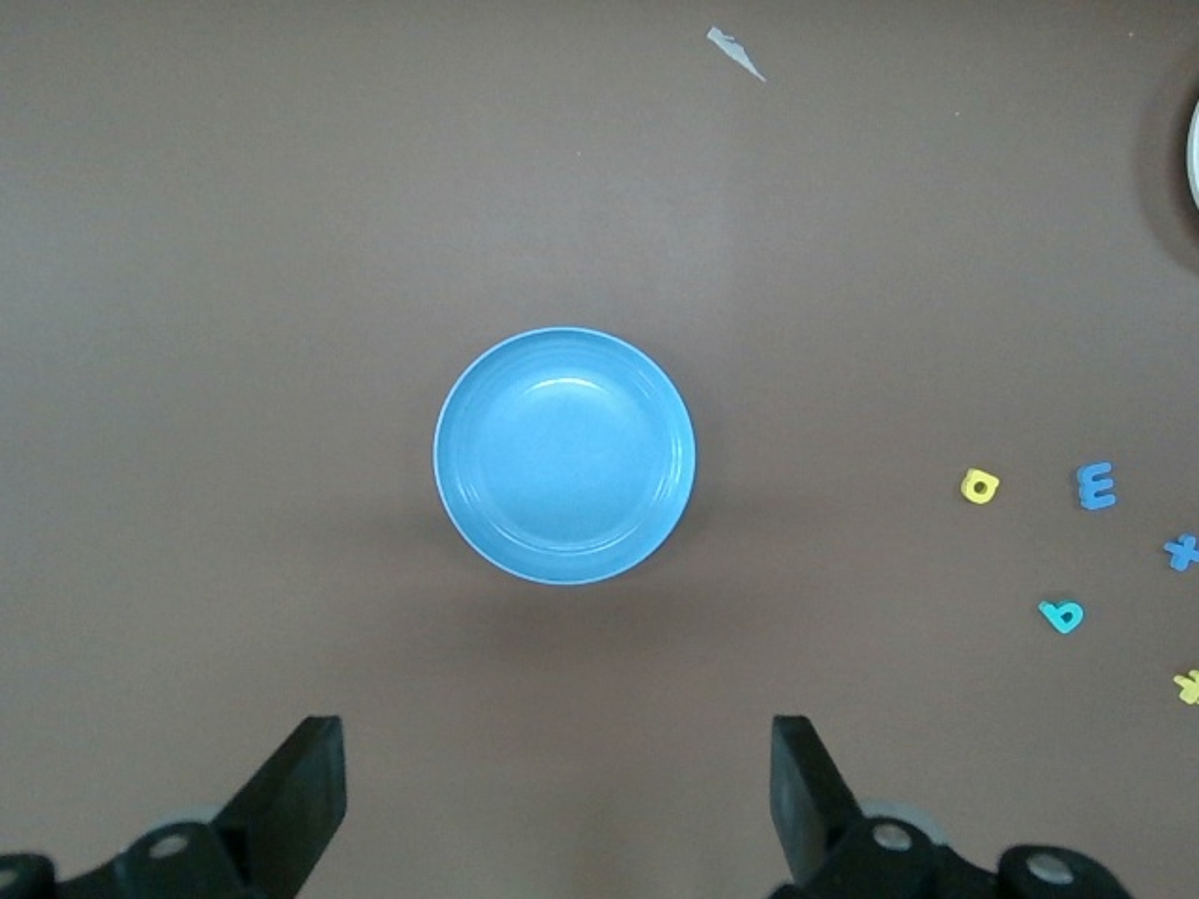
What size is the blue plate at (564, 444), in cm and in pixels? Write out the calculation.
True size ≈ 19.6 cm
Edge pixels: (435, 456), (694, 456)
Size in the image = 694 − 435 = 259 px
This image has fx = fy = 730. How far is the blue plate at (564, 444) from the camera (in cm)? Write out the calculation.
Distance from the camera = focal length × true size / size in the image = 730 × 19.6 / 259 = 55.2 cm
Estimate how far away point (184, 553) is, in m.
0.581
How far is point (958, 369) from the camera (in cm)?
57.1
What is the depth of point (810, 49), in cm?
53.4
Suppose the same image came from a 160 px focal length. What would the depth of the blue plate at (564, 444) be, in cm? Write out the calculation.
Distance from the camera = focal length × true size / size in the image = 160 × 19.6 / 259 = 12.1 cm
